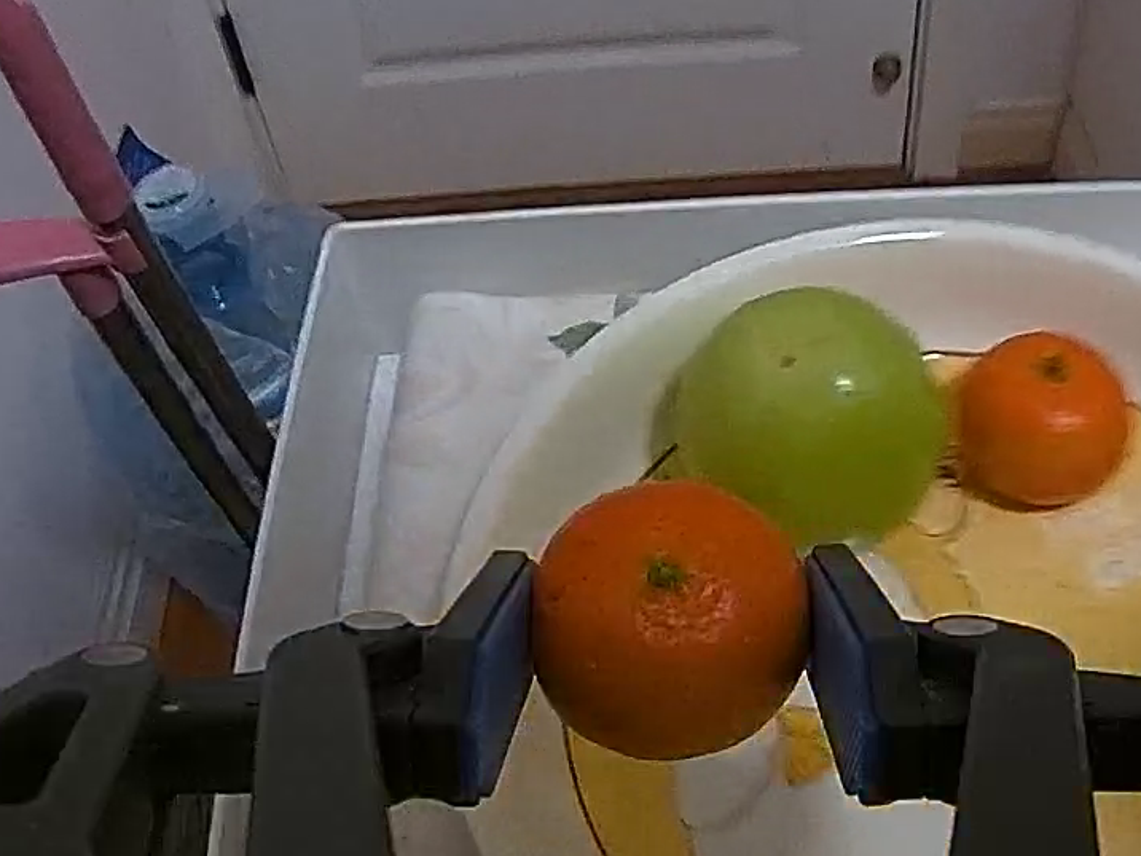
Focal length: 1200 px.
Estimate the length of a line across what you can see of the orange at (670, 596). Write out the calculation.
Physical size ≈ 3.4 cm
Opposite edges: (670, 482), (670, 759)
Size in the image = 759 − 482 = 277 px
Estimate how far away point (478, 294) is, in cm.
29.4
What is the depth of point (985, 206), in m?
0.28
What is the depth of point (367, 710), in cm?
8.9
